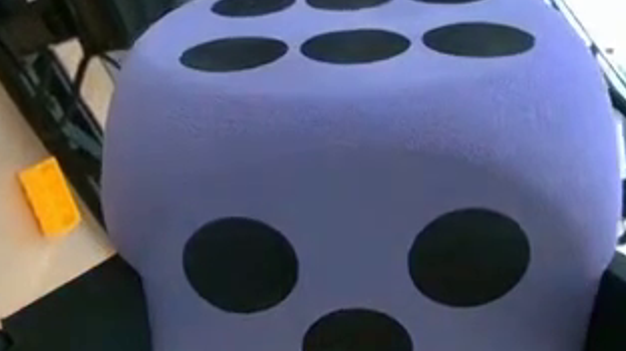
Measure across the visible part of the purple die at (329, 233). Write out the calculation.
True size ≈ 6.9 cm
Edge pixels: (111, 233), (614, 233)
Apparent size = 614 - 111 = 503 px
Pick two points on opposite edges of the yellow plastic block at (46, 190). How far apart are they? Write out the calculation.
True size ≈ 6.4 cm
Edge pixels: (35, 165), (65, 231)
Apparent size = sqrt((65 - 35)^2 + (231 - 165)^2) = 72 px
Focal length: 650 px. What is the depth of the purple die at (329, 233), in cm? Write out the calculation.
Depth = focal length * true size / apparent size = 650 * 6.9 / 503 = 8.9 cm
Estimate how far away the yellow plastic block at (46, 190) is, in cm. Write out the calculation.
Depth = focal length * true size / apparent size = 650 * 6.4 / 72 = 57.8 cm
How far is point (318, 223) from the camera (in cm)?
8.6
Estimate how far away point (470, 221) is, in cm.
8.5
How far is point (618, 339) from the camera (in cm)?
8.7
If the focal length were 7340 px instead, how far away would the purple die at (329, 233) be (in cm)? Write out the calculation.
Depth = focal length * true size / apparent size = 7340 * 6.9 / 503 = 100.7 cm
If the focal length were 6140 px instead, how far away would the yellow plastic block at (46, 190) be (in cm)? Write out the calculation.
Depth = focal length * true size / apparent size = 6140 * 6.4 / 72 = 545.8 cm
